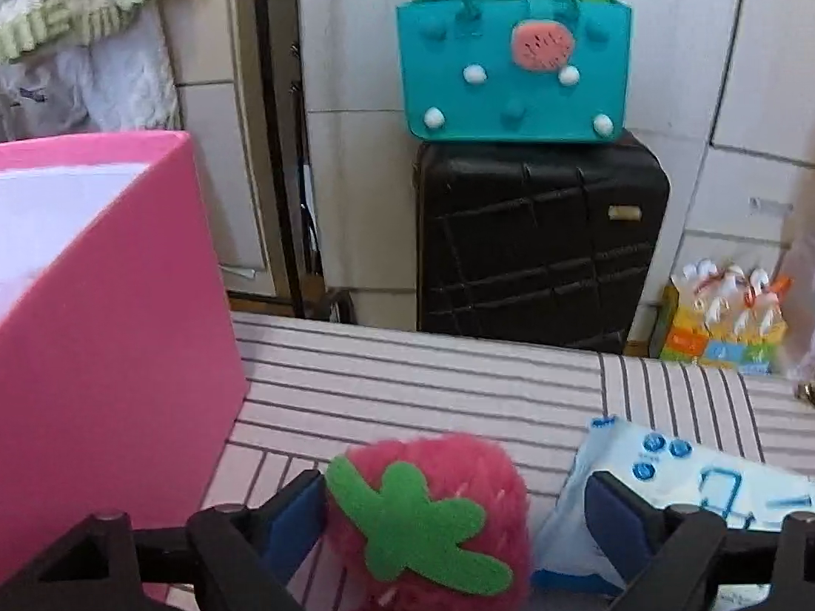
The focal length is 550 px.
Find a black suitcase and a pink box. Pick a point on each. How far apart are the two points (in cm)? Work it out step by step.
Black suitcase: at (537, 237), depth ≈ 71.5 cm
Pink box: at (47, 358), depth ≈ 9.0 cm
Offset across the image ≈ 24.7 cm
Depth offset = 71.5 - 9.0 = 62.5 cm
Distance = √(offset across the image² + depth offset²) = √(24.7² + 62.5²) = 67.2 cm
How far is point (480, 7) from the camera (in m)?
0.549
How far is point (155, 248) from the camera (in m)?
0.128
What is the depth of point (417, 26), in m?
0.563
